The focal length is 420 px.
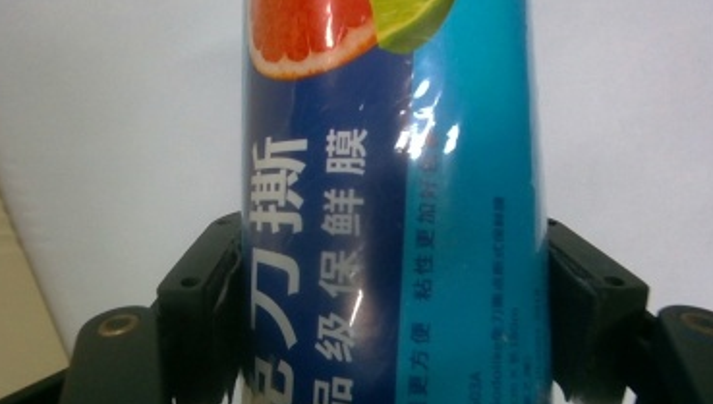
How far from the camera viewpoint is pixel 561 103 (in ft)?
0.882

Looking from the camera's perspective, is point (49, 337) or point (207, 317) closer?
point (207, 317)

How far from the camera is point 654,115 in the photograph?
28.0 cm

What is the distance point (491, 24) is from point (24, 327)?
23.6 cm

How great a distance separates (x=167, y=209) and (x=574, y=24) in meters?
0.273

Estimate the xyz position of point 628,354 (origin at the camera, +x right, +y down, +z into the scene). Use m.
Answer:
(0.044, 0.024, 0.068)

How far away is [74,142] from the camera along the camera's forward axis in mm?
219

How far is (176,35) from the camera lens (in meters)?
0.230

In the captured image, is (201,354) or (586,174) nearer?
(201,354)

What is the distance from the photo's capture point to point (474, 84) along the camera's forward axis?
0.050m

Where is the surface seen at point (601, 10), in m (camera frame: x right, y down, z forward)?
(0.157, -0.122, 0.275)

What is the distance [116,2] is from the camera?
0.738 ft

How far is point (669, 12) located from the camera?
11.17 inches

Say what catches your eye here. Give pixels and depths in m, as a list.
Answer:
- blue tube [395,221]: 0.047 m

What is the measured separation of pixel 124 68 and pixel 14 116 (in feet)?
0.202

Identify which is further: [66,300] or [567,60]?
[567,60]

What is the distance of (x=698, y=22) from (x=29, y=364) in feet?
1.428

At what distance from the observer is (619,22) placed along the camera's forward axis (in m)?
0.277
